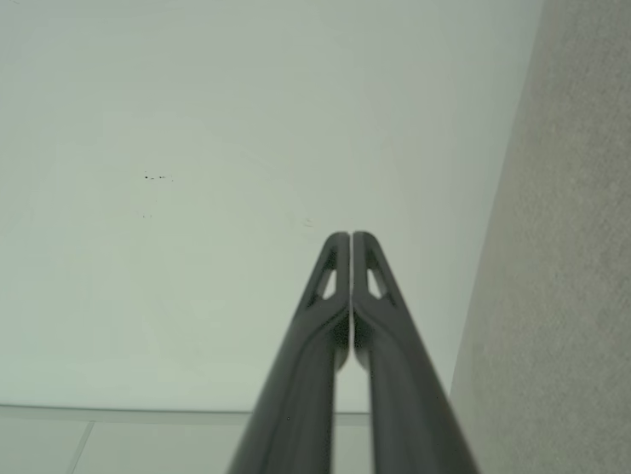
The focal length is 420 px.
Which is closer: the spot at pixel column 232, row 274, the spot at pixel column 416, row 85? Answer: The spot at pixel column 416, row 85.
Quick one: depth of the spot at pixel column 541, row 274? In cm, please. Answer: 28.8 cm.
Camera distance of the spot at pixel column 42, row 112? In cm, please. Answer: 62.9 cm.
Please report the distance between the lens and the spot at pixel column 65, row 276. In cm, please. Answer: 79.2 cm.
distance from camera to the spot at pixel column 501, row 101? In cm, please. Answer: 55.7 cm.
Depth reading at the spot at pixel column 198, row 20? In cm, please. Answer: 54.0 cm.
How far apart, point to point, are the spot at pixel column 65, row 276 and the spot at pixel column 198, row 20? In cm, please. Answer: 53.3 cm.
